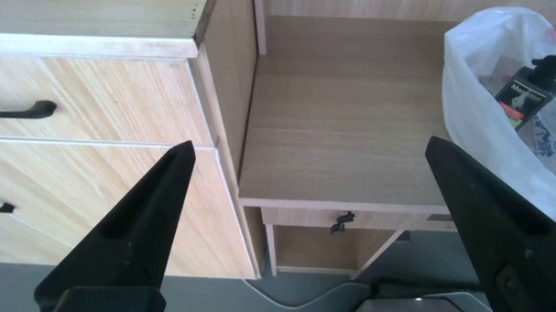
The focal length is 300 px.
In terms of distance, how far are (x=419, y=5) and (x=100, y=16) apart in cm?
62.7

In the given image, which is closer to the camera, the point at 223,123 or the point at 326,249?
the point at 223,123

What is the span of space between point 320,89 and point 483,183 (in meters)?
0.469

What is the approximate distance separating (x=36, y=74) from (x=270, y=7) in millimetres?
504

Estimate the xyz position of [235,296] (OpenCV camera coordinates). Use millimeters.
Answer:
(-140, 468, 992)

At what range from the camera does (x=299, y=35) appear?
63.7 centimetres

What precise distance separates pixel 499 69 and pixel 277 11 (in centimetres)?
45.2

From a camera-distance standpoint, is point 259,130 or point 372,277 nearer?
point 259,130

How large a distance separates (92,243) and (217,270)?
845mm

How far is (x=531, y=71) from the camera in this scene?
0.434m

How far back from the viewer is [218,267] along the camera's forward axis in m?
0.834

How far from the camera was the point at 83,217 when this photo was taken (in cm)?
55.3

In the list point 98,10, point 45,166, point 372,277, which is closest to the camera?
point 98,10

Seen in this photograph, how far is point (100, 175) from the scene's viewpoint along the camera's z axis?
0.412 m

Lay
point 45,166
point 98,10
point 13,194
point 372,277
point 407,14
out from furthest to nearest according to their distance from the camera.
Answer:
point 372,277, point 407,14, point 13,194, point 45,166, point 98,10

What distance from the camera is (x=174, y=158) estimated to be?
113 mm

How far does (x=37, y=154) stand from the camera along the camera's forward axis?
0.376 m

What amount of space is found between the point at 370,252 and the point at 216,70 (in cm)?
66.6

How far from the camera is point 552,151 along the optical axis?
45.6 centimetres

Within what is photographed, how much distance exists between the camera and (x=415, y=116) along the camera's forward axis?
516 mm

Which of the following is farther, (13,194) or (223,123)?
(13,194)

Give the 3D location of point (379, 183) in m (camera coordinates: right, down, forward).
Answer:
(0.148, 0.041, 0.441)

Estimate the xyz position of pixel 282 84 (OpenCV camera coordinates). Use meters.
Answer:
(0.008, -0.129, 0.553)
